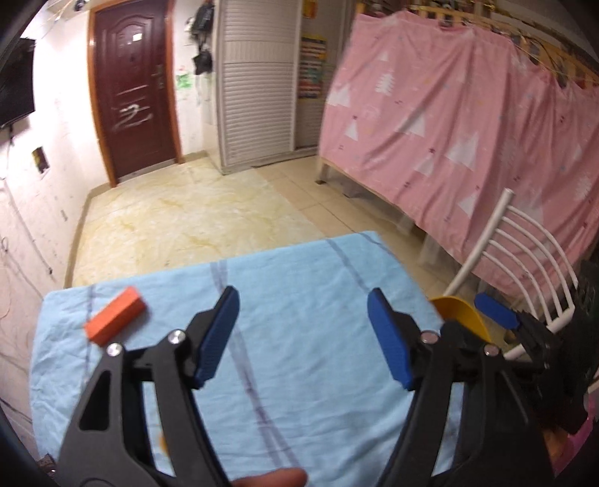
Would you say point <388, 87> or the blue-clothed worktop at <300, 269> is farther from the camera?
A: the blue-clothed worktop at <300, 269> B: point <388, 87>
B: point <388, 87>
Looking at this photo, what's the depth of point <483, 250>?
A: 47 cm B: 144 cm C: 69 cm D: 99 cm
A: 47 cm
Which sits further from the lens, point <249, 281> or point <126, 184>?
A: point <126, 184> B: point <249, 281>
A: point <126, 184>
Can you tell me which is farther away, point <373, 366> or point <459, 303>?
A: point <459, 303> B: point <373, 366>
A: point <459, 303>
Measure the straight-line distance from the blue-clothed worktop at <300, 269> to point <388, 87>.
A: 252 cm B: 144 cm
B: 144 cm
What's the depth to point <246, 265>?
A: 9 cm B: 29 cm C: 16 cm
B: 29 cm
